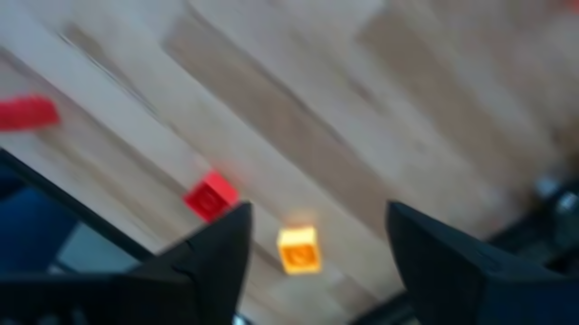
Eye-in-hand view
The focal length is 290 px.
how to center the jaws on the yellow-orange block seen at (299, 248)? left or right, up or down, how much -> Roughly 0.008 meters left and 0.104 meters down.
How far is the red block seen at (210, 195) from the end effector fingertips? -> My estimate: 0.163 meters.
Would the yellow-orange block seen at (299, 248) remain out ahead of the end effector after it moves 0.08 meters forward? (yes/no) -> yes
